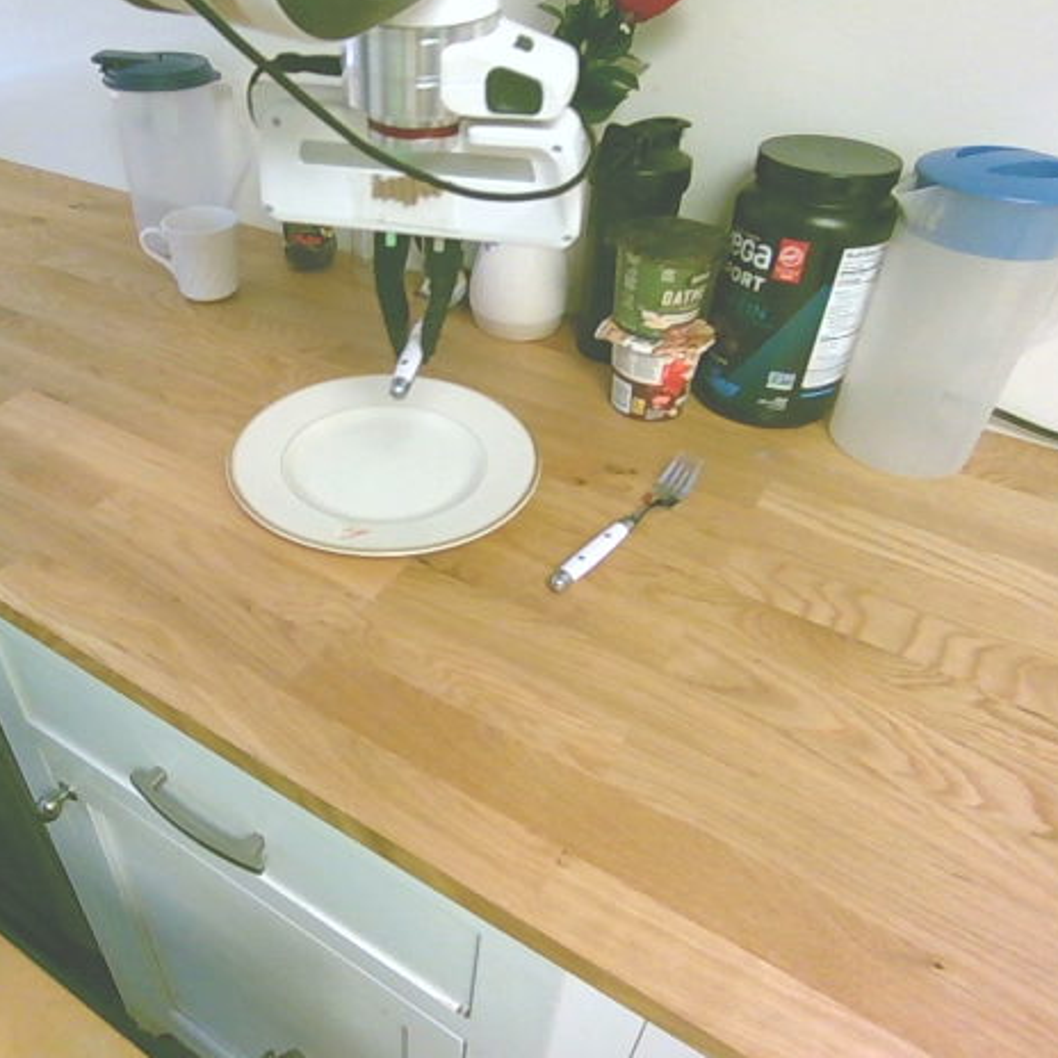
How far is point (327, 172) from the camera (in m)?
0.546
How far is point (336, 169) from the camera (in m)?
0.544
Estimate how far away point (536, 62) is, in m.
0.480
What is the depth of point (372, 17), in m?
0.401
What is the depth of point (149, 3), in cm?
45.8
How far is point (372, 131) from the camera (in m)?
0.518
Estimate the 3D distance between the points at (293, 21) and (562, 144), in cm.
17.0
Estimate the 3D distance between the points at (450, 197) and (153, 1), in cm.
18.9
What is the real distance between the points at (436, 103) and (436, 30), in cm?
3.5
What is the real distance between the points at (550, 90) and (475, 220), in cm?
9.0
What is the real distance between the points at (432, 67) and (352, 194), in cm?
10.1
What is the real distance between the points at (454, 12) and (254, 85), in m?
0.140
